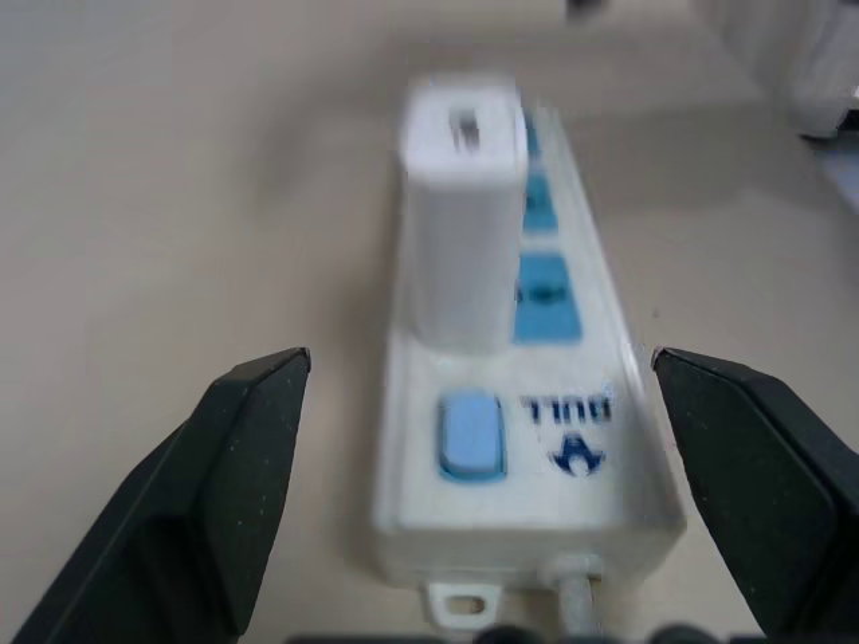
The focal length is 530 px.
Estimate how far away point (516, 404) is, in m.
0.117
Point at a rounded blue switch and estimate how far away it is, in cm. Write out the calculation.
Pixel: (470, 435)
Opposite edges: (471, 391), (471, 480)
Size in the image = 480 - 391 = 89 px
True size ≈ 1.9 cm
Depth = focal length × true size / size in the image = 530 × 1.9 / 89 = 11.3 cm
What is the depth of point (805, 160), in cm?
23.9
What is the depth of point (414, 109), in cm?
11.0
